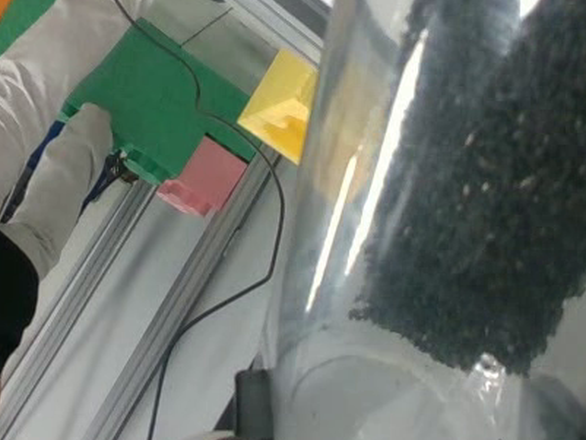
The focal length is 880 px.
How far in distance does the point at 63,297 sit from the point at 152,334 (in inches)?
58.69

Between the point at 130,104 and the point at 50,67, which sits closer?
the point at 50,67

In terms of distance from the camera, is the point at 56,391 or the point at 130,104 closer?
the point at 130,104

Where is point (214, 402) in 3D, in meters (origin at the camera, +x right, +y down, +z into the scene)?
(-0.179, 0.417, 1.992)

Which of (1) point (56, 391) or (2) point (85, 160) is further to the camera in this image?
(1) point (56, 391)

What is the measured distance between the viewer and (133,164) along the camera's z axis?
2.532 metres

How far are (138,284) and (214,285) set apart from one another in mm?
752

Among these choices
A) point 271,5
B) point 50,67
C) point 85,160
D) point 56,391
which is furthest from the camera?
point 56,391

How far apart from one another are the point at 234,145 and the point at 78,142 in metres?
0.506

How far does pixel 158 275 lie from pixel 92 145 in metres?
0.840

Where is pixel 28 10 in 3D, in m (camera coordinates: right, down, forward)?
(-0.646, -0.511, 2.162)

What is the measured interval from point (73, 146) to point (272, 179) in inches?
24.31

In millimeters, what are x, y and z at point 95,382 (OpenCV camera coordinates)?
(-647, 534, 2862)

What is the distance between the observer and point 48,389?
3267mm

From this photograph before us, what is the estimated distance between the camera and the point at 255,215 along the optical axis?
245.9cm

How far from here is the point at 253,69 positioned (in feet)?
7.630

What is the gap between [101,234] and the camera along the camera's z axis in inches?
150.72

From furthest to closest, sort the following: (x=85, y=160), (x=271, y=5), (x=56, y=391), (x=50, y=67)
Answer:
(x=56, y=391)
(x=85, y=160)
(x=50, y=67)
(x=271, y=5)

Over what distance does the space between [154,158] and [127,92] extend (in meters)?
0.190

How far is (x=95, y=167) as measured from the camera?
2.180 meters

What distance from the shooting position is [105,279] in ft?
11.425

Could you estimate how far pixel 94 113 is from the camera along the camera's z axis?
225.9cm

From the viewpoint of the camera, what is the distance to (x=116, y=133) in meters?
2.367
